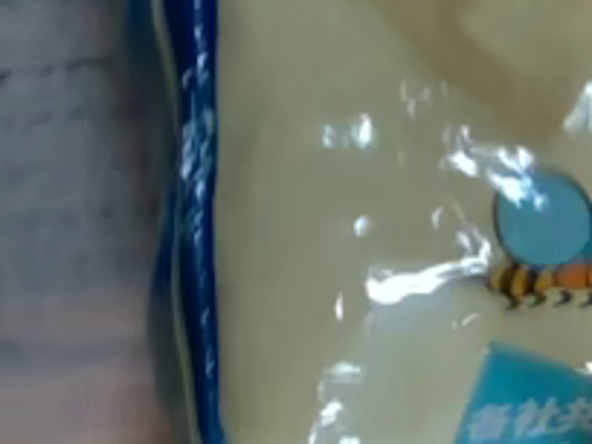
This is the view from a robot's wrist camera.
Prompt: What's the distance to the pack at x=584, y=134 from the camera position? Reply in plain English.
Response: It's roughly 7.3 cm from the lens.

Prompt: Which object has the greater depth, point x=570, y=10 or point x=79, y=198? Reply in plain English.
Response: Point x=79, y=198 is further.

Prompt: How far does point x=297, y=204 lie from the point of view of this shot? Reply in plain English.
Response: 7.3 cm or so.

Prompt: More than 4 cm between the camera and point x=253, y=288? Answer yes or no.
Response: yes

Prompt: How far does point x=123, y=88 lie from the point of view of this shot? Reply in plain English.
Response: About 8.2 cm from the camera.

Prompt: Say the depth of point x=62, y=108. Reply in plain English.
Response: About 8.1 cm.

Prompt: How much distance lies between point x=79, y=198 and the pack at x=584, y=134, point to point? Reply in plain English.
Response: Best guess: 4.7 cm.

Prompt: So how far away from us is point x=520, y=227 in this picture? Reply in plain English.
Response: About 7.7 cm.

